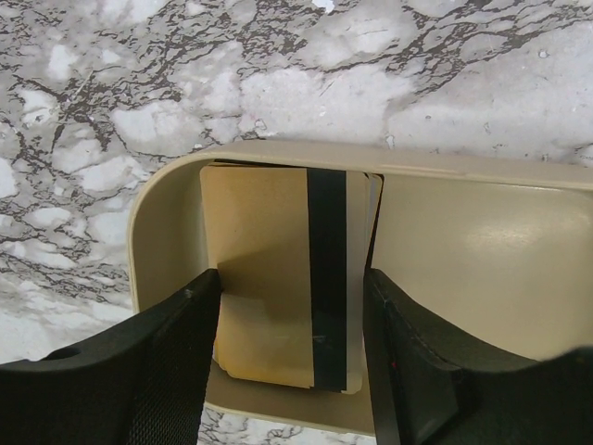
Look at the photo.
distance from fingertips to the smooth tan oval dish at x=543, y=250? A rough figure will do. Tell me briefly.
About 10 cm.
